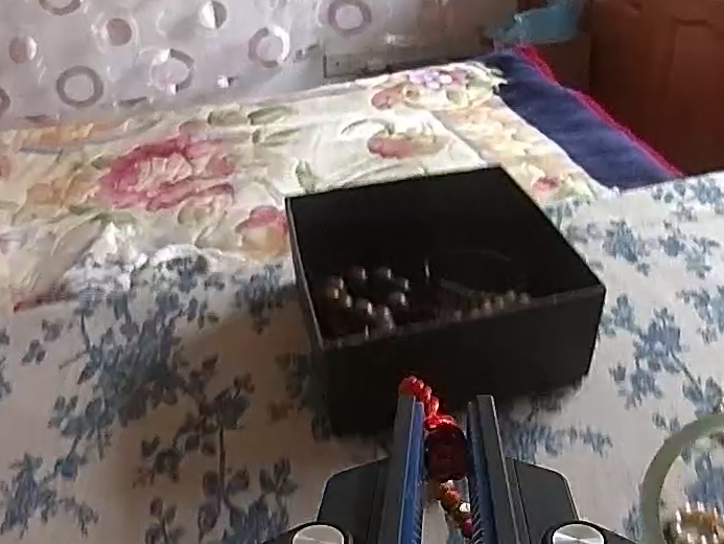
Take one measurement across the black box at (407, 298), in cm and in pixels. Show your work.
Actual size ≈ 14.2 cm
Edges: (306, 319), (585, 263)
Size in pixels = √((585 − 306)² + (319 − 263)²) = 285 px
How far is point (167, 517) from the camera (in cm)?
23.9
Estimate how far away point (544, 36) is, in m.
1.91
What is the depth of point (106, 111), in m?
1.89
